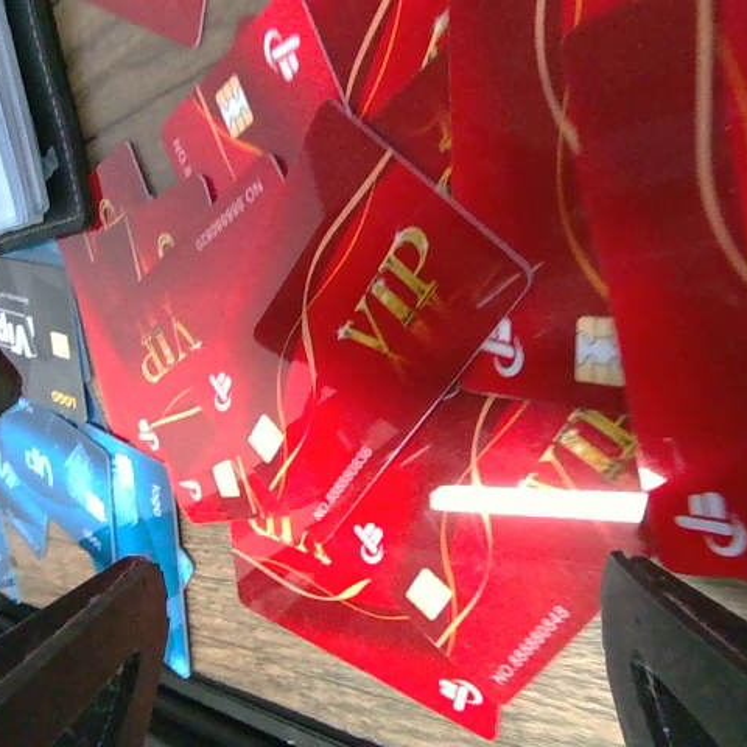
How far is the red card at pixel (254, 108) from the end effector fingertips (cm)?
10.1
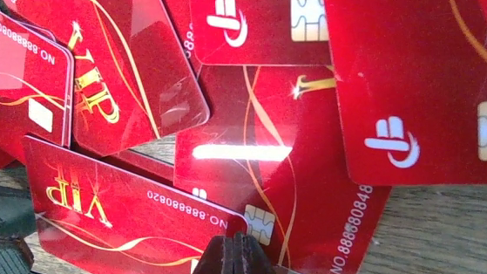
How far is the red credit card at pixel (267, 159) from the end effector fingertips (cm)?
3.2
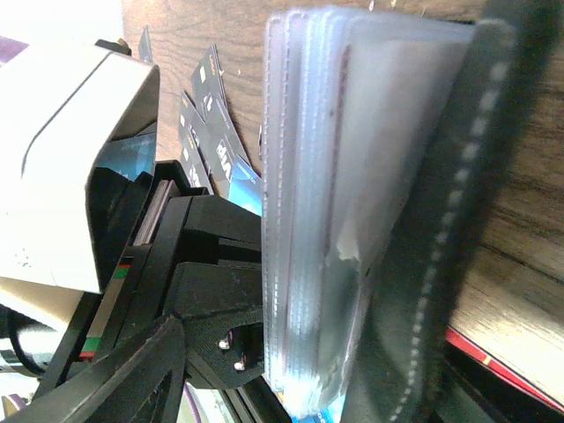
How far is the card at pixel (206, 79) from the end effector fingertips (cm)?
22.8
